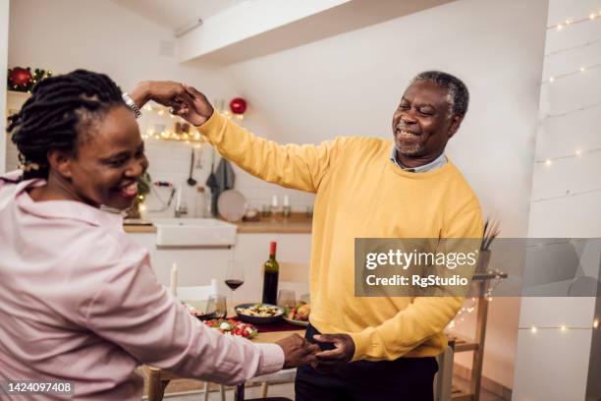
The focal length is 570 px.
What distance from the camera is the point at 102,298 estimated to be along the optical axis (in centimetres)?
94

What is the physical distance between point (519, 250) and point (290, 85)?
2002mm

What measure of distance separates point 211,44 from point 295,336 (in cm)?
338

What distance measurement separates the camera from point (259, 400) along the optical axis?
2.39m

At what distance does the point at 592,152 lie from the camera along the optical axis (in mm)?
2256

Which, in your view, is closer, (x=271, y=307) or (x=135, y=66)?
(x=271, y=307)

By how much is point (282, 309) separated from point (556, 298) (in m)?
1.17

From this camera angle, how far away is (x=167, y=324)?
1028mm

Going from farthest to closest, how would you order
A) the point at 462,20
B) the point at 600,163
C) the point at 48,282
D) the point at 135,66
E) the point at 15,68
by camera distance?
the point at 135,66
the point at 15,68
the point at 462,20
the point at 600,163
the point at 48,282

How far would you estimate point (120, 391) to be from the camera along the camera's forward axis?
107 centimetres

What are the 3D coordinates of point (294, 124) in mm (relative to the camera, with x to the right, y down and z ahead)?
(-54, -639, 4816)

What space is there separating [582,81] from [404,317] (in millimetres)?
1327

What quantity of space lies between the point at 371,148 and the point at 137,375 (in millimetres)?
996

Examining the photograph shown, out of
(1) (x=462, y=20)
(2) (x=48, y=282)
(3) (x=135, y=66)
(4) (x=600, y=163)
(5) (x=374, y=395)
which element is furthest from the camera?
(3) (x=135, y=66)

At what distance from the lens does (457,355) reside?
168 inches

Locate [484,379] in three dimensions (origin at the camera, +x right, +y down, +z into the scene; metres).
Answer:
(1.30, 1.27, 4.05)

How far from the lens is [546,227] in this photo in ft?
7.77

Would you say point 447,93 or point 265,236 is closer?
point 447,93

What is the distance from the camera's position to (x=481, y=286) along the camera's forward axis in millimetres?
3504

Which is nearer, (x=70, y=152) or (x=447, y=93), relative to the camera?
(x=70, y=152)

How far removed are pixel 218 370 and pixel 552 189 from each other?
1.76m

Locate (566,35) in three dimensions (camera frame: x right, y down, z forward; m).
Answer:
(1.05, -0.65, 2.27)

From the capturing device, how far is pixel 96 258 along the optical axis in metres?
0.95
